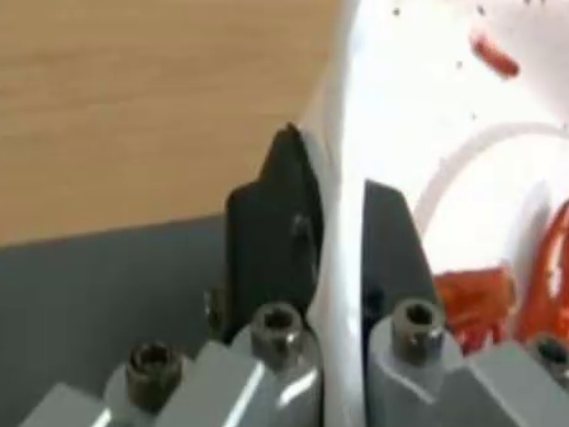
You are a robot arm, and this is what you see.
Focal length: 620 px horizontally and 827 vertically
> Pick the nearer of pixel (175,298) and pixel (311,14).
pixel (175,298)
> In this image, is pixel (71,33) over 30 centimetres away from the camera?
yes
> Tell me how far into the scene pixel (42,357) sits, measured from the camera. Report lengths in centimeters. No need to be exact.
44 centimetres
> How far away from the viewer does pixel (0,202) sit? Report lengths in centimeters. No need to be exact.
48 centimetres
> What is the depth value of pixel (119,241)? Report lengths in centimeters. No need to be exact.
50 centimetres
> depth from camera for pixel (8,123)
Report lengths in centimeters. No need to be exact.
51 centimetres
